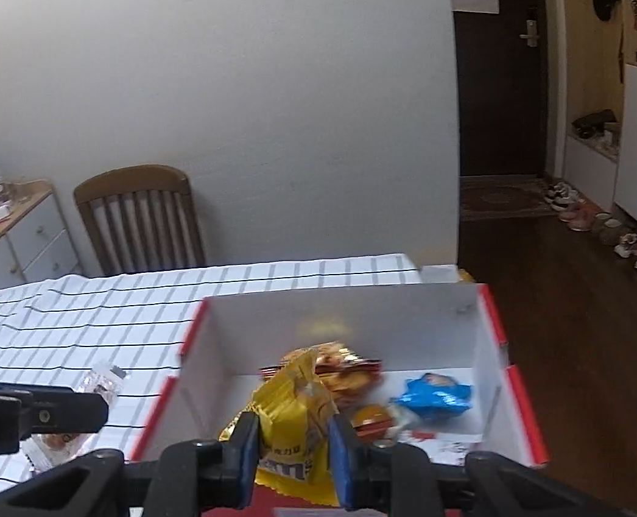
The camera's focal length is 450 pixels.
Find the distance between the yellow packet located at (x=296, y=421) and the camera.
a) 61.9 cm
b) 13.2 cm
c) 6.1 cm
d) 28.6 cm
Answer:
b) 13.2 cm
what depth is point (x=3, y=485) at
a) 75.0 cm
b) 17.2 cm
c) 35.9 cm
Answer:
c) 35.9 cm
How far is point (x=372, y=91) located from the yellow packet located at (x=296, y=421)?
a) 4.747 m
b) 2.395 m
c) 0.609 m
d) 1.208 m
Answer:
d) 1.208 m
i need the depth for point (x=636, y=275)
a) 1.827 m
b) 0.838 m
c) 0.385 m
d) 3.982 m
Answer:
a) 1.827 m
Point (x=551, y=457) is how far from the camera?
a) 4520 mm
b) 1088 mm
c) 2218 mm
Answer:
b) 1088 mm
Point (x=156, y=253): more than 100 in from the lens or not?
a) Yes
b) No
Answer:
b) No
